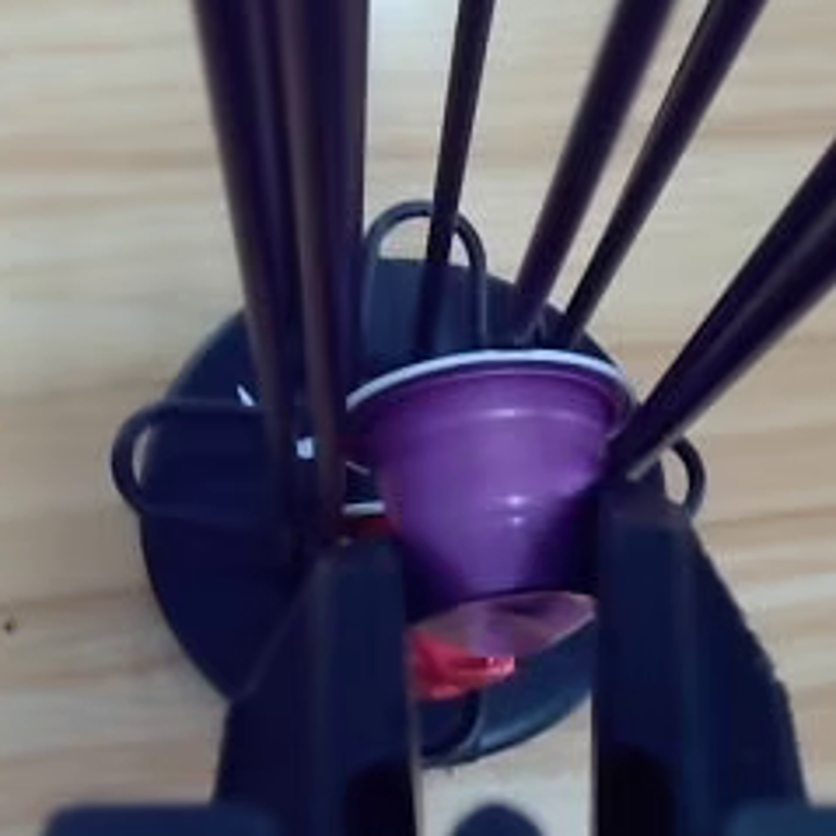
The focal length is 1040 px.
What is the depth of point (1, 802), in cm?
20.7
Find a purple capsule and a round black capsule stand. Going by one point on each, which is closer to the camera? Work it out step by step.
Purple capsule: at (487, 456), depth ≈ 12.1 cm
Round black capsule stand: at (194, 557), depth ≈ 21.5 cm
Depths: 12.1 < 21.5
Closer: purple capsule
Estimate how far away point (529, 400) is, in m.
0.124
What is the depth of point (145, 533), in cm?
21.4
